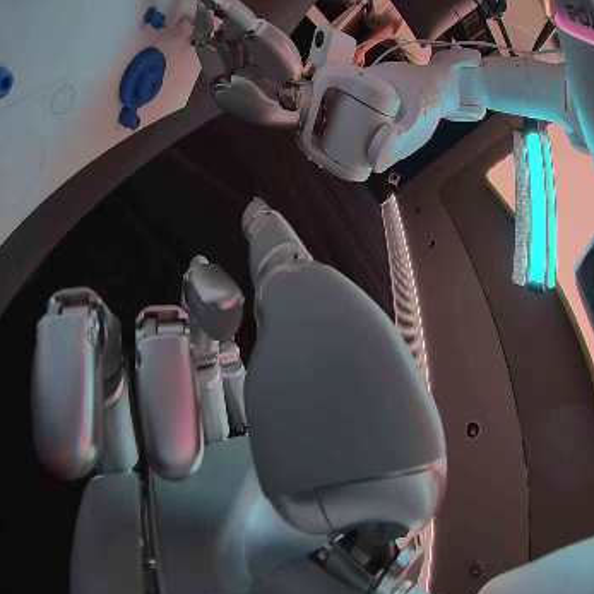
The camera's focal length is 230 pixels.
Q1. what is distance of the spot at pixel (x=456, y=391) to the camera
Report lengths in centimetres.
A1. 124.3 centimetres

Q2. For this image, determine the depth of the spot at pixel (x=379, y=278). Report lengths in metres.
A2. 1.911 metres

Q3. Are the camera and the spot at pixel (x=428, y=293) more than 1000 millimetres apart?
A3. Yes

